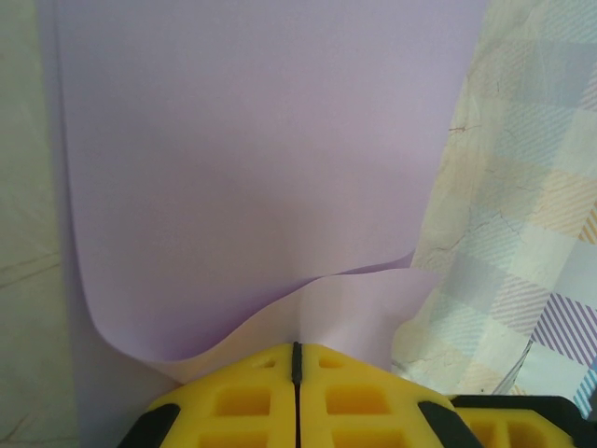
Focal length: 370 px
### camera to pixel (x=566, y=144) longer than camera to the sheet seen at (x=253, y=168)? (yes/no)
yes

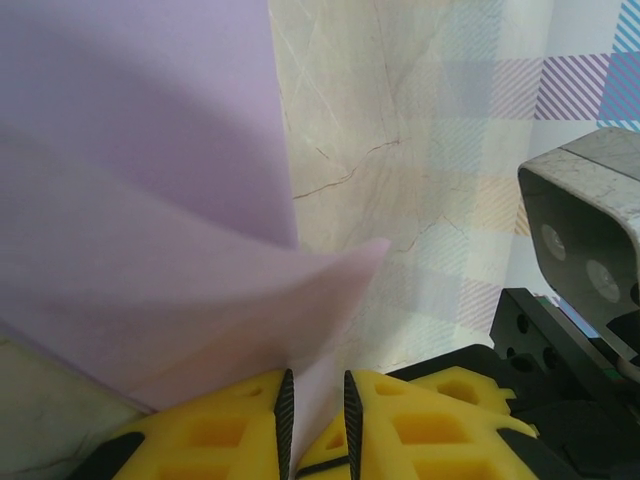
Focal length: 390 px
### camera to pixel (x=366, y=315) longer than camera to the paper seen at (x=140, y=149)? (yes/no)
yes

